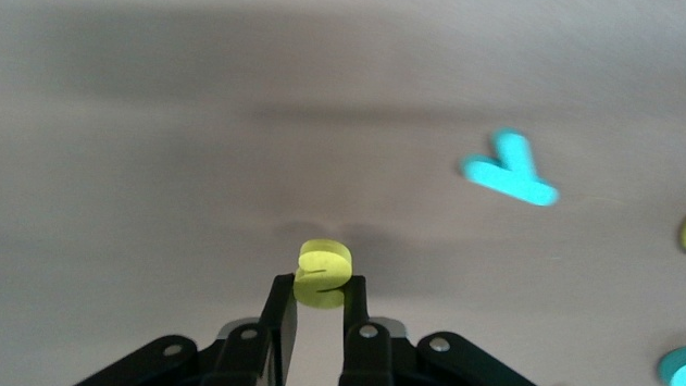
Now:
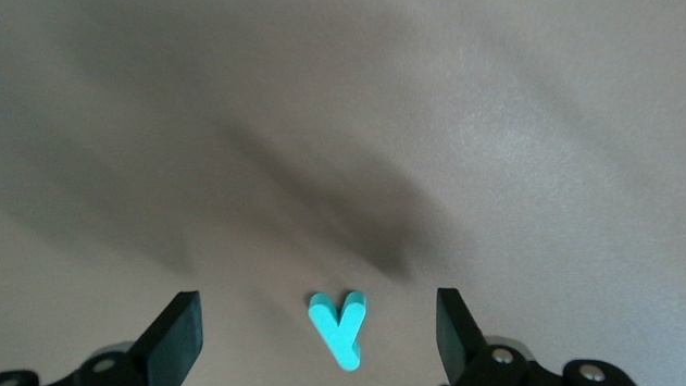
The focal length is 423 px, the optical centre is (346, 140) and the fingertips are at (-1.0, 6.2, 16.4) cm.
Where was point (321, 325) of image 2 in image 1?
[489, 181]
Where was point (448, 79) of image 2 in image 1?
out of view
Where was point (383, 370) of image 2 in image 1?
[585, 184]
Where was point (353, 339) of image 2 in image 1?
[533, 173]
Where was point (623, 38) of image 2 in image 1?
out of view
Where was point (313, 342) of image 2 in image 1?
[493, 201]
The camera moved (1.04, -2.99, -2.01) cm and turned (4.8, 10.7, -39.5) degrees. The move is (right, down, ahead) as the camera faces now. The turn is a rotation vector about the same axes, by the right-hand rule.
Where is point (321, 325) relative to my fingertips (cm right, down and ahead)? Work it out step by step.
Same point in image 1: (489, 181)
Lens distortion: small
Corrected for the turn = (489, 181) rotated by (-4.8, -10.7, 39.5) degrees = (344, 267)
Shift in y = 267 - 325 = -58 px
Pixels from centre = 267 - 140 = 127 px
Depth = (focal length * move down - pixels from centre * move ahead) / shift = (423 * (-2.99) - 127 * (-2.01)) / (-58) = (-1264.77 - (-255.27)) / (-58) = -1009.5 / (-58) = 17.4 cm
Right of the camera = (x - centre x) * depth / focal length = (321 - 346) * 17.4 / 423 = -1.0 cm
Down from the camera = (y - centre y) * depth / focal length = (325 - 140) * 17.4 / 423 = 7.6 cm
From the fingertips = (right, down, depth) - fingertips = (-1.0, 7.6, 17.4) - (-1.0, 6.2, 16.4) = (0.0, 1.4, 1.0) cm
Is that point where the fingertips would close? maybe
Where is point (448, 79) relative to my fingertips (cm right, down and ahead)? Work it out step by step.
Same point in image 1: out of view, so can't triangulate
Estimated depth ~ 15.7 cm
Right of the camera = (x - centre x) * depth / focal length = (448 - 346) * 15.7 / 423 = 3.8 cm
Down from the camera = (y - centre y) * depth / focal length = (79 - 140) * 15.7 / 423 = -2.3 cm
From the fingertips = (right, down, depth) - fingertips = (3.8, -2.3, 15.7) - (-1.0, 6.2, 16.4) = (4.8, -8.5, -0.7) cm
Is that point where the fingertips would close? no
